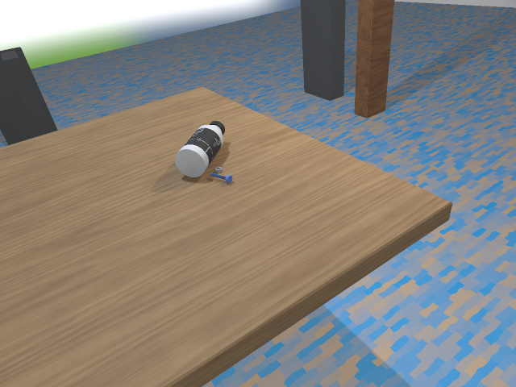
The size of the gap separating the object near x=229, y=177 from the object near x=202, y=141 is 9 millimeters.
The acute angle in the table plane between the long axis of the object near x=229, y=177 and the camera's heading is 52 deg.
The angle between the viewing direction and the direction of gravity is 56 deg.
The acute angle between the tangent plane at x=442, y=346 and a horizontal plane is 0 deg.
